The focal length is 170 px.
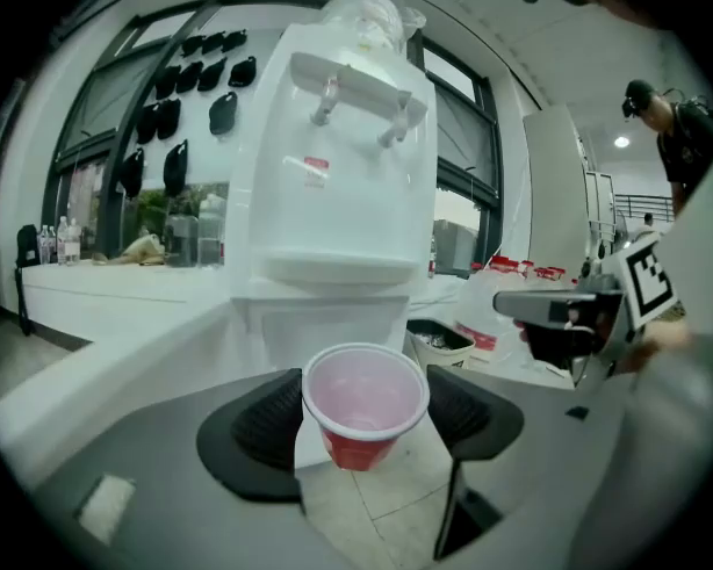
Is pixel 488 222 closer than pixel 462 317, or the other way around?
pixel 462 317

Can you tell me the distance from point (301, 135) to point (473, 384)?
31.4 centimetres

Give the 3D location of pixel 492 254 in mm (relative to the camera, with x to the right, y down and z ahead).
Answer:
(1161, -259, 1253)

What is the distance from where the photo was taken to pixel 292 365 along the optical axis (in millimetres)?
272

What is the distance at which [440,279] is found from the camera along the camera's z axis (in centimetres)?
85.2

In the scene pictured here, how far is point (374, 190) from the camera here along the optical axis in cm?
25.2

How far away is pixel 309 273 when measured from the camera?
0.19 metres

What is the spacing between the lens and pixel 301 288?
204 millimetres

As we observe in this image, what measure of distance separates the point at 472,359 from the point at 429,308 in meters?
0.27

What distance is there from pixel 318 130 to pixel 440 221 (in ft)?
3.69

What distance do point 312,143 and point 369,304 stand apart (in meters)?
0.26

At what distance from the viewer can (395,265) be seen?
0.731ft

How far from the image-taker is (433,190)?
26.6 centimetres

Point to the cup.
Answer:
[366, 405]

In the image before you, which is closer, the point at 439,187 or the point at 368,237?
the point at 368,237

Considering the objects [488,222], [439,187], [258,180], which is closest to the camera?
[258,180]

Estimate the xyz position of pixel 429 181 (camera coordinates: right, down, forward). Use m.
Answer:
(0.122, -0.177, 0.260)

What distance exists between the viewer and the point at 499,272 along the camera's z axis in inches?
20.05
